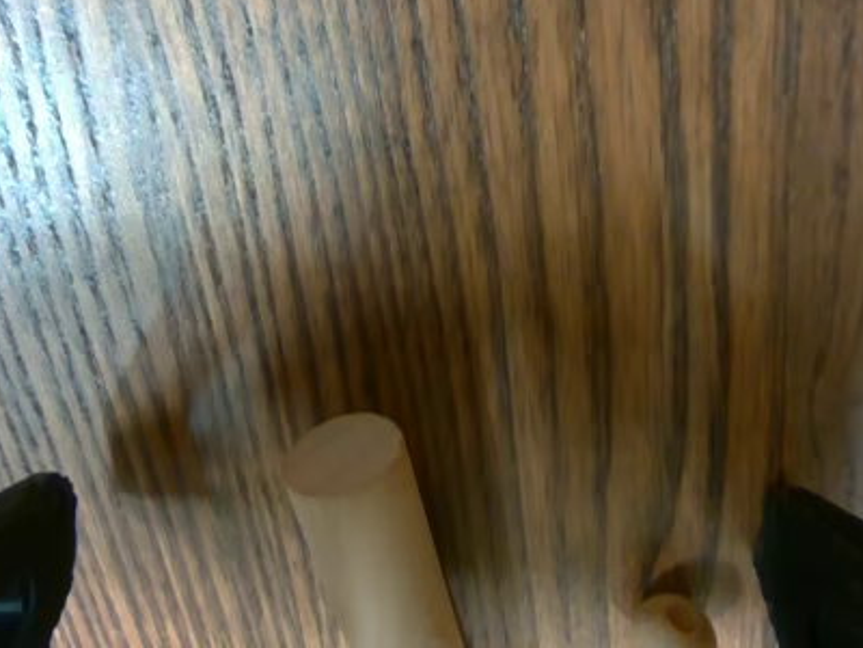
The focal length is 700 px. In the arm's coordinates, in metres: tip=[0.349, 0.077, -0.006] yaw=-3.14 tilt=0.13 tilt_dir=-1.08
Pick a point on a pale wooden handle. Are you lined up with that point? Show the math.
Pale wooden handle: at (348, 471)
Where the gripper would land: (414, 510)
Offset right in the image ≈ -0.007 m
Offset up in the image ≈ 0.012 m
Image right, in the arm's axes = (cos(yaw), sin(yaw)) = (cos(-3.14), sin(-3.14)) = (-1.000, -0.002)
Image up, in the arm's axes = (-sin(yaw), cos(yaw)) = (0.002, -1.000)
Move = offset right × image right + offset up × image up = -0.007 × (-1.000, -0.002) + 0.012 × (0.002, -1.000) = (0.007, -0.012) m
Goal = tip + move = (0.349, 0.077) + (0.007, -0.012) = (0.356, 0.065) m
Length of the move = √(0.007² + (-0.012)²) = 0.014 m
Lined up (within 0.02 m)? 0.014 < 0.02, so yes
